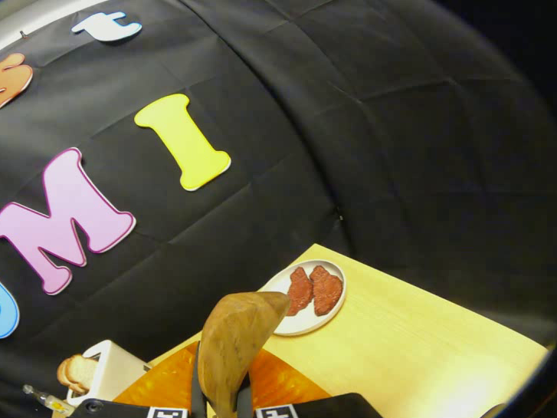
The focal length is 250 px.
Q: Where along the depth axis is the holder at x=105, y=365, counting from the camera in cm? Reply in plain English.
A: Estimated at 29.5 cm.
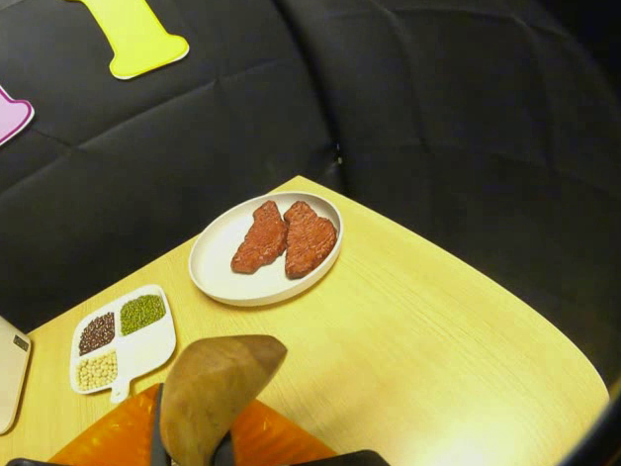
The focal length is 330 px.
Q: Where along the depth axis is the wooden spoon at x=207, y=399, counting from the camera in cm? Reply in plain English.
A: Estimated at 8.1 cm.
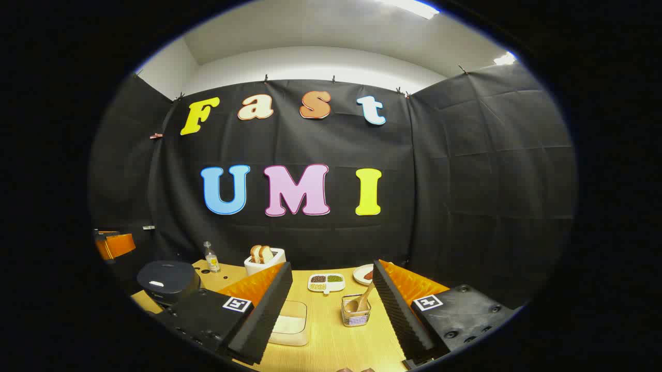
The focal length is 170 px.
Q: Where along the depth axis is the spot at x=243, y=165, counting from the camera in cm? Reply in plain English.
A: Estimated at 85.6 cm.
